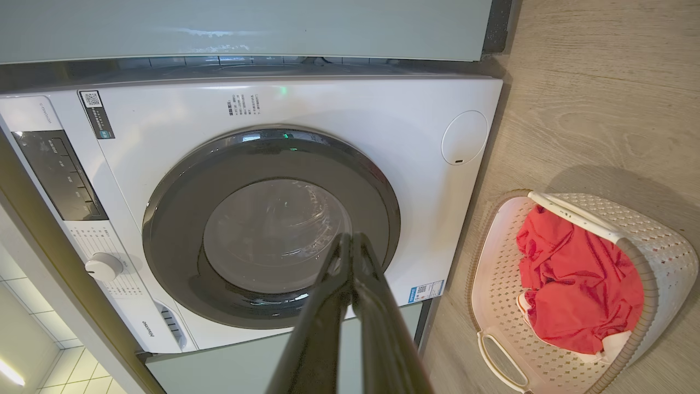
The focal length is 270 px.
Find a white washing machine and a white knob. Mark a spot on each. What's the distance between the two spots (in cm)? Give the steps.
White washing machine: at (181, 131), depth ≈ 41.1 cm
White knob: at (103, 267), depth ≈ 46.6 cm
Difference in the image plane ≈ 29.0 cm
Depth difference = 46.6 − 41.1 = 5.5 cm
Total distance = √(difference in the image plane² + depth difference²) = √(29.0² + 5.5²) = 29.5 cm
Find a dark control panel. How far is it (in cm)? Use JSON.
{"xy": [58, 174], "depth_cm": 40.0}
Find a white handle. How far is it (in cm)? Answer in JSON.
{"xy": [500, 355], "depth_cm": 45.7}
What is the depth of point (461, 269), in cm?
75.1
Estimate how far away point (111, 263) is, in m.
0.47
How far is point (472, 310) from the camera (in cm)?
49.4
